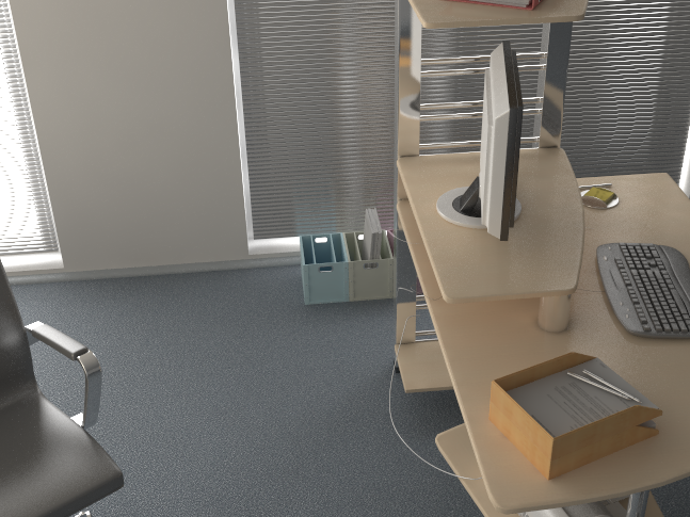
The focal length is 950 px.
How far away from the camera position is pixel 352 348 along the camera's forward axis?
12.0 ft

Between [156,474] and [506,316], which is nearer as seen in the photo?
[506,316]

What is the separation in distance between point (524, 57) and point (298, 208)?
4.89ft

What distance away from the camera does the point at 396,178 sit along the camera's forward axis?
313 centimetres

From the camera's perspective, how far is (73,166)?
3.89m

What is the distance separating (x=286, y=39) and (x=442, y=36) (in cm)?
63

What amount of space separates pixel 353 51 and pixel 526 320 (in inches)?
66.9

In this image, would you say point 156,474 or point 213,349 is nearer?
point 156,474

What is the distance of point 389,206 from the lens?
4212mm

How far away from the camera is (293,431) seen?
3.27 meters

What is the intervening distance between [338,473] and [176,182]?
1.52 meters

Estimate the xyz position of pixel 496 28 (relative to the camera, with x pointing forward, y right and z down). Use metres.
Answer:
(3.84, 0.62, -0.94)

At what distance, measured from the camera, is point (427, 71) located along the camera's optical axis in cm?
296

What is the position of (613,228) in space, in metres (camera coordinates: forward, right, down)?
(2.95, 0.84, -0.09)

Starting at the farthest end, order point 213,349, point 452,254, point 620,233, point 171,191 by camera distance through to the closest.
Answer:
point 171,191
point 213,349
point 620,233
point 452,254

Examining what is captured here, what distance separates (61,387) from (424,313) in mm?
1439

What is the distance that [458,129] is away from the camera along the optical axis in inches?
160

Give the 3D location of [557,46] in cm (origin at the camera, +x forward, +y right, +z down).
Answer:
(292, 66, -66)

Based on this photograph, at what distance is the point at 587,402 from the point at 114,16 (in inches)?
93.9

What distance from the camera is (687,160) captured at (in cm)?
426

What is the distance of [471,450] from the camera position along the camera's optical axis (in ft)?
9.05

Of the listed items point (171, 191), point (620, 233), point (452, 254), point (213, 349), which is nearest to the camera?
point (452, 254)

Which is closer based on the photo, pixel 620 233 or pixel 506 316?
pixel 506 316
